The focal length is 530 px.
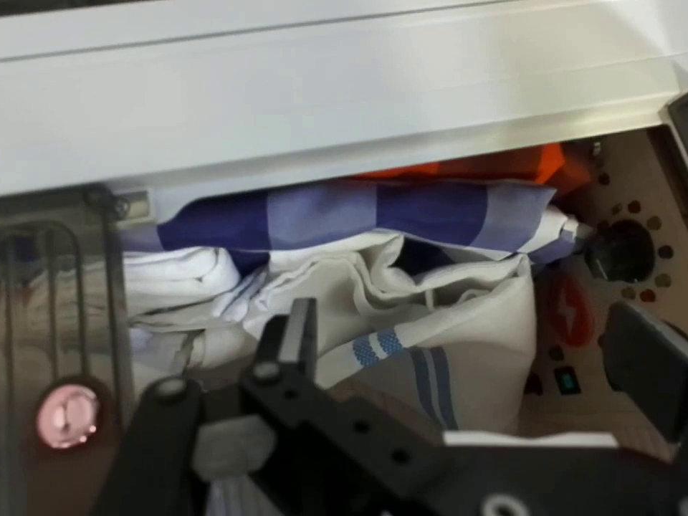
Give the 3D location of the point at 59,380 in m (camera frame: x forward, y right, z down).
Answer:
(0.136, -0.072, 0.031)

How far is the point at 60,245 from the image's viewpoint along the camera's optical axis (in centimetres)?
15.1

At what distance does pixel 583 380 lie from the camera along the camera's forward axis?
0.904 feet

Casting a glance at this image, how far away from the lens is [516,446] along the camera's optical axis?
9.7 cm

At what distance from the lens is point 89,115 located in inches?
6.18

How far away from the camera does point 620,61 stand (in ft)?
0.57

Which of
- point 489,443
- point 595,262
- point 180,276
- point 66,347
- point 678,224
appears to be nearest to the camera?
point 489,443

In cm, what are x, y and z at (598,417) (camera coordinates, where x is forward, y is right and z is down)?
(27.1, 13.3, 8.3)

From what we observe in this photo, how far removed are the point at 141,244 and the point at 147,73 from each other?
0.244ft

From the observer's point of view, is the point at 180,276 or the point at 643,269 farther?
the point at 180,276

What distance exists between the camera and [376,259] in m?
0.26

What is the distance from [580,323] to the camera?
0.869 feet

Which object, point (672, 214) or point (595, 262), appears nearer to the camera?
point (672, 214)

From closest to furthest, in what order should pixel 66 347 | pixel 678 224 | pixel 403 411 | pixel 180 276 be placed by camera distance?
pixel 66 347, pixel 678 224, pixel 180 276, pixel 403 411

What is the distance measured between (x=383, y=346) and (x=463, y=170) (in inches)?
3.74

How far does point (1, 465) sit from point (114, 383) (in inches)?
1.28

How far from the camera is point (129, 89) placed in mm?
161

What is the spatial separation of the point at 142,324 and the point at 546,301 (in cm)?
23.3

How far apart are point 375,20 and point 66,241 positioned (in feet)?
0.39

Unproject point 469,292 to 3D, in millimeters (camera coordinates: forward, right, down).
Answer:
(252, 60, 17)

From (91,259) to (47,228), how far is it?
0.61 inches

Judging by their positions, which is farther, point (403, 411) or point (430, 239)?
point (403, 411)

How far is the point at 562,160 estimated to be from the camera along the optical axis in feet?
0.67
